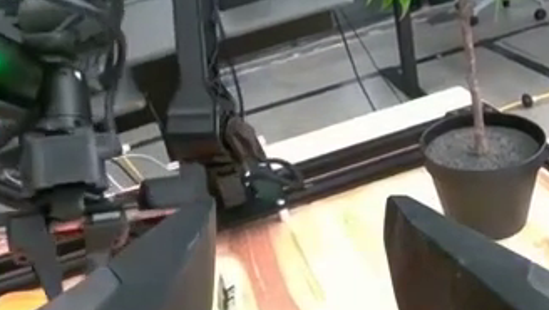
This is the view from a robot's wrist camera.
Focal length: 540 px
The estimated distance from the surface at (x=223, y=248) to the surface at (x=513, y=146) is 34 centimeters.
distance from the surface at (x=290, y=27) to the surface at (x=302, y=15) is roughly 3 centimeters
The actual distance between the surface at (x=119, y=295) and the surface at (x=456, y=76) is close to 317 centimeters.
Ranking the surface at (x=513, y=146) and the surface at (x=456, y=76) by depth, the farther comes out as the surface at (x=456, y=76).
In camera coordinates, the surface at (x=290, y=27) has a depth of 103 centimeters.
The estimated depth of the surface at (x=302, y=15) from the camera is 103 centimeters.
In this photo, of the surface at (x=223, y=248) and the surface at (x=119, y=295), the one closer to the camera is the surface at (x=119, y=295).
